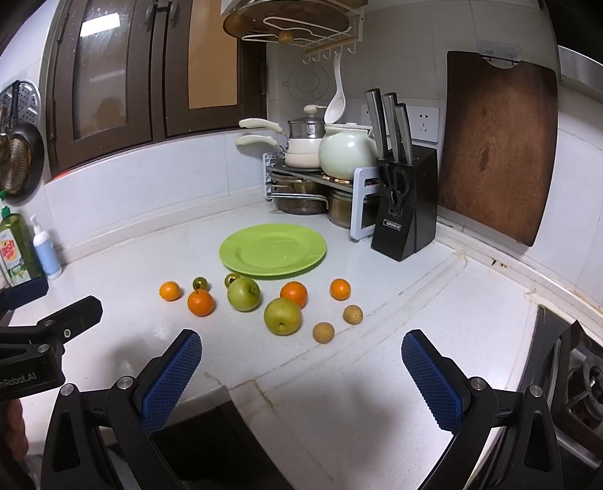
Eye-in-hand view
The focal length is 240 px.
Question: i need the depth for the surface at (176,223)
A: 66.6 cm B: 38.7 cm
Answer: A

Question: Which sits closer to the camera, the surface at (184,73) or the surface at (308,286), in this frame?
A: the surface at (184,73) B: the surface at (308,286)
Answer: B

Question: Camera-to-surface at (227,310) range?
A: 35.2 cm B: 49.8 cm
Answer: A

Question: Is the surface at (176,97) less than 40 cm out from the lens?
A: Yes B: No
Answer: B

Question: In this picture, how far from the camera is the surface at (137,329)?
A: 17.1 cm B: 53.2 cm C: 30.1 cm
Answer: C

